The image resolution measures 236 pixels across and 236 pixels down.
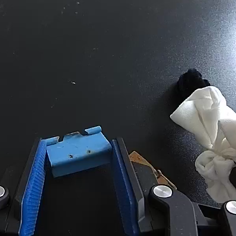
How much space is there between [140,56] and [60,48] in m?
0.064

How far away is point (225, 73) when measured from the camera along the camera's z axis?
0.205 m

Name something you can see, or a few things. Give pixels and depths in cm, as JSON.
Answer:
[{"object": "blue plastic block", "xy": [78, 156], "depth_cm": 11.4}]

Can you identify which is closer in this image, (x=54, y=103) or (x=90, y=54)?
(x=54, y=103)

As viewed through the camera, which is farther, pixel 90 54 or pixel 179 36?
pixel 179 36

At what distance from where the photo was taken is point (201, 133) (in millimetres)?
130

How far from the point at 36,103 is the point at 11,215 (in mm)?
94

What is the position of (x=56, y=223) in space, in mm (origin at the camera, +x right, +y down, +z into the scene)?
(-31, 59, 121)

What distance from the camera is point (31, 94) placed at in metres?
0.154

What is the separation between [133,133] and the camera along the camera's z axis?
0.157 meters

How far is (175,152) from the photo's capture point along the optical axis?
157 millimetres

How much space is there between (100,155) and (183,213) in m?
0.056

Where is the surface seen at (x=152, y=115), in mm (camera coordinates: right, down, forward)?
(24, -1, 167)

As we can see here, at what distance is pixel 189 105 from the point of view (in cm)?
13.9

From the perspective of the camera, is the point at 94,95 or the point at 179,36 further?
the point at 179,36

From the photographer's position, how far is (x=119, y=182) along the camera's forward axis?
10.0 centimetres

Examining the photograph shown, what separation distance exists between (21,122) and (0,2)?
0.440ft

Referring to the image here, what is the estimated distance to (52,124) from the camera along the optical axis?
0.148 metres
